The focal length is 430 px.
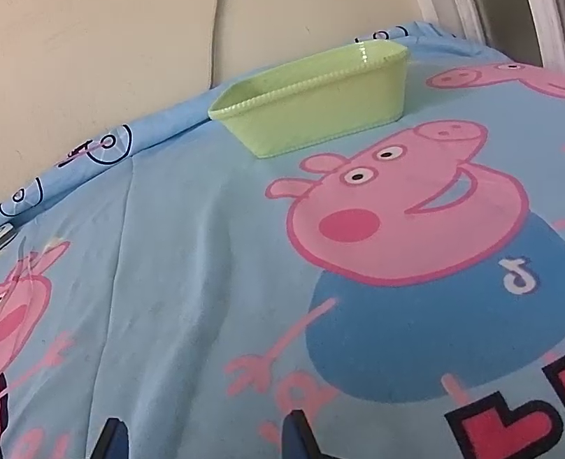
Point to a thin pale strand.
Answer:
(29, 263)

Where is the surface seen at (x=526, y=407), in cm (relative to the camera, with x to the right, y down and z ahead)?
(8.1, 5.1, 11.3)

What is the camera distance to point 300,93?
0.31 meters

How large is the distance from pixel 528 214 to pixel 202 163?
29.7 centimetres

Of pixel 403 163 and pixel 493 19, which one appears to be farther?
pixel 493 19

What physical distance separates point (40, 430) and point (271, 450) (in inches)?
4.51

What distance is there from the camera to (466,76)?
0.37 m

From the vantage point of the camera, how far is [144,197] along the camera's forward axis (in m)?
0.38

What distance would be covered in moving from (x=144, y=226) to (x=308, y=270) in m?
0.17

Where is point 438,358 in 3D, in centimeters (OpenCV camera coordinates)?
(5.6, 4.2, 14.0)

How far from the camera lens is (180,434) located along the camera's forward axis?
0.14 metres

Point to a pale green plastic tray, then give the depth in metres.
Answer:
(311,114), 0.318 metres

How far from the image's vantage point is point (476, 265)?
17.0 cm

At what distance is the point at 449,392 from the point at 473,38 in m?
0.65

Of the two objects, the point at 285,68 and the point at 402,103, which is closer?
the point at 402,103

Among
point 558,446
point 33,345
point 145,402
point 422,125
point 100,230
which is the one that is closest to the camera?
point 558,446

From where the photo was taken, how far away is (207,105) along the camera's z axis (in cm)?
56.4

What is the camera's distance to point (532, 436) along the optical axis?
0.10m

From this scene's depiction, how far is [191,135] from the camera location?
538mm
